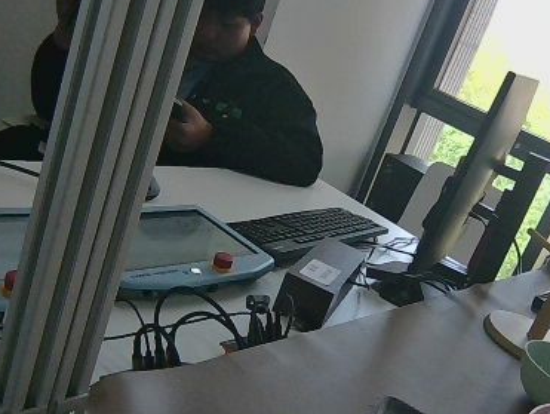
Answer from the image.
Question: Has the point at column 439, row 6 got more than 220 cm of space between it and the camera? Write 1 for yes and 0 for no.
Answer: 1

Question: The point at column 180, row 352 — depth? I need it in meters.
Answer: 0.846 m.

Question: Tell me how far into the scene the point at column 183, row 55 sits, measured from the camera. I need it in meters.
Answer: 0.440 m.

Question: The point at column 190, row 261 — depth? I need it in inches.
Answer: 40.3 in.

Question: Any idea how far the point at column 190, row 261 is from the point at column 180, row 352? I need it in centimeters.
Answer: 20.3 cm.

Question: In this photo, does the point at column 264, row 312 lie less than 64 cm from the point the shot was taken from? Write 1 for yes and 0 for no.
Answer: 0

